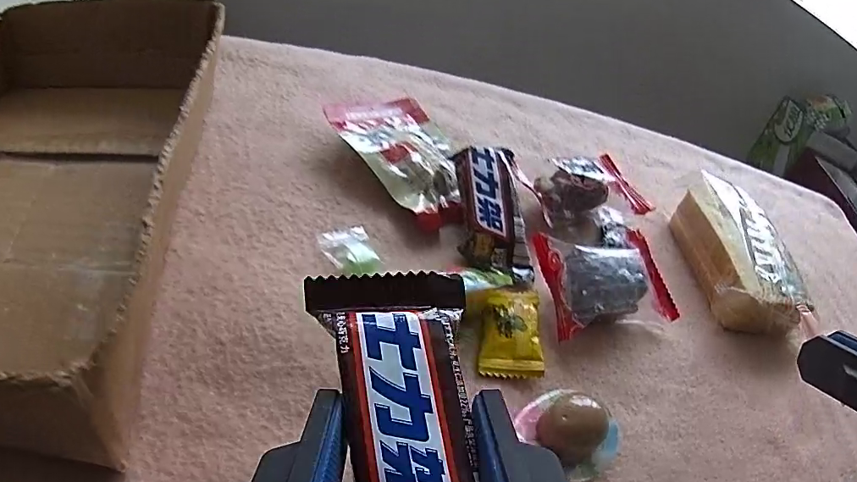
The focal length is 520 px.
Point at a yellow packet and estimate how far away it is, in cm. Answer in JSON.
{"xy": [507, 333], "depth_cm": 21.3}
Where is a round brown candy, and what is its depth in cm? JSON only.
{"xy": [577, 424], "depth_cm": 18.1}
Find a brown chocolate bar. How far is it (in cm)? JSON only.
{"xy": [406, 412], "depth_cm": 10.7}
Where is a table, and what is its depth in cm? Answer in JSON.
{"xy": [249, 368], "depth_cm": 18.2}
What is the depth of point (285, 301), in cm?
20.5
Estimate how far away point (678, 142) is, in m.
0.421
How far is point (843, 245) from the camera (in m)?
0.401
